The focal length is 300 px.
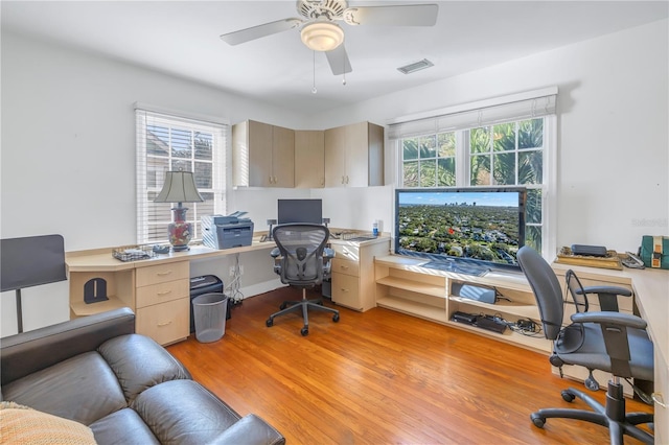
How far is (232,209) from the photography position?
372 cm

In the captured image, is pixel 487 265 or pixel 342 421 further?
pixel 487 265

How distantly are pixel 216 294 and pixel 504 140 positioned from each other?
10.4ft

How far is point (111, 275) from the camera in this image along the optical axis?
2758 millimetres

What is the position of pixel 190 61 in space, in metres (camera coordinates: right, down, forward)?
(-1.31, -1.47, 2.77)

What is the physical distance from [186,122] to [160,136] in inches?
12.9

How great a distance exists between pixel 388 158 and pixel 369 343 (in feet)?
7.20

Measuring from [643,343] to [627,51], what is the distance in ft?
7.10

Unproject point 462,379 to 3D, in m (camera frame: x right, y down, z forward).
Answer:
(0.89, 1.10, 2.12)

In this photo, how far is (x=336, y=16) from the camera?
5.79 ft

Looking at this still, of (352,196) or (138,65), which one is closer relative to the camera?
(138,65)

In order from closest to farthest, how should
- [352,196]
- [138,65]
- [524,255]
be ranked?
[524,255], [138,65], [352,196]

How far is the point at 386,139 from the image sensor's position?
12.4 ft

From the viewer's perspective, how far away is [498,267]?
289cm

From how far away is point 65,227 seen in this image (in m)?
2.56

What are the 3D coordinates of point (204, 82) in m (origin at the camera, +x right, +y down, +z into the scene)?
(-1.40, -1.51, 3.27)

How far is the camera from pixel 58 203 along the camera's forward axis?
8.27ft

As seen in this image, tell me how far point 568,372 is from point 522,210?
126 cm

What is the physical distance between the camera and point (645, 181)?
228 centimetres

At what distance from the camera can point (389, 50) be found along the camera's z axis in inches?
102

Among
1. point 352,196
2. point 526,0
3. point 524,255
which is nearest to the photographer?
point 524,255

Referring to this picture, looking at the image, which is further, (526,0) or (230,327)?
(230,327)

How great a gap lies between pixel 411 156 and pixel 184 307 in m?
2.88
